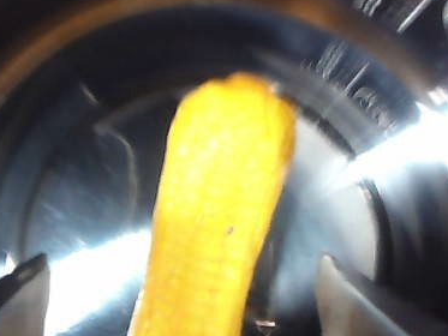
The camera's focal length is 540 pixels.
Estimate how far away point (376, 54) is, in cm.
16.9
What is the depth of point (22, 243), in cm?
20.2
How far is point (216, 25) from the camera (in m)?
0.180
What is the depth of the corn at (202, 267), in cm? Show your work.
Real size ≈ 3.1 cm
Endpoints: (148, 256), (253, 278)
Size in pixels = sqrt((253 - 148)^2 + (278 - 256)^2) = 107 px
Distance from the camera = focal length * real size / size in pixels = 540 * 3.1 / 107 = 15.6 cm
